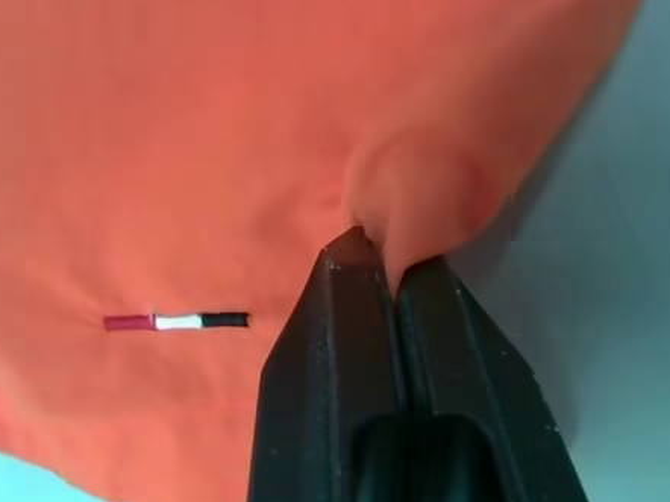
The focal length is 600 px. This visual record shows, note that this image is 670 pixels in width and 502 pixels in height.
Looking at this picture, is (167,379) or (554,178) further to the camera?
(167,379)

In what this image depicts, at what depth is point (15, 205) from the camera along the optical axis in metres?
0.133

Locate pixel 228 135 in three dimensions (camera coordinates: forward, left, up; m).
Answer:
(0.105, 0.019, 0.020)

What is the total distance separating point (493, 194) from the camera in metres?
0.082

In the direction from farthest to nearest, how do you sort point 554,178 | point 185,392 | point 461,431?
point 185,392, point 554,178, point 461,431

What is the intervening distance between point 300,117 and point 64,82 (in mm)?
56

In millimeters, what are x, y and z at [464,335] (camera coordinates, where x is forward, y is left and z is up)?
(70, -15, -10)

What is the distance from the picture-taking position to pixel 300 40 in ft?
0.313

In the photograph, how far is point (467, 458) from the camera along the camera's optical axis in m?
0.063

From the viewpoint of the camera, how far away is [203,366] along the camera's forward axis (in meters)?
0.122

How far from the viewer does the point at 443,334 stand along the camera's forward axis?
7.0 centimetres

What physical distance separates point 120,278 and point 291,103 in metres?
0.055

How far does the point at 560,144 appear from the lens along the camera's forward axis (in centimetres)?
8.4

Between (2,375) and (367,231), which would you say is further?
(2,375)

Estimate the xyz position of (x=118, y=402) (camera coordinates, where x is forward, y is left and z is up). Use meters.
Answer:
(0.135, 0.048, -0.034)

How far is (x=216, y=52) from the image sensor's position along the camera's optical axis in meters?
0.103

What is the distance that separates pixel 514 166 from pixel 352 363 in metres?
0.036

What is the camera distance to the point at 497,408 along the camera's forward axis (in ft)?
0.207

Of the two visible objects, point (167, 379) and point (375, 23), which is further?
point (167, 379)

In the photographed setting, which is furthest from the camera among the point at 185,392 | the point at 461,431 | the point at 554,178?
the point at 185,392

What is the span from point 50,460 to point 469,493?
0.443 feet

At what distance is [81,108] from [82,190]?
17 millimetres

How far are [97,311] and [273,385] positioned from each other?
3.09 inches
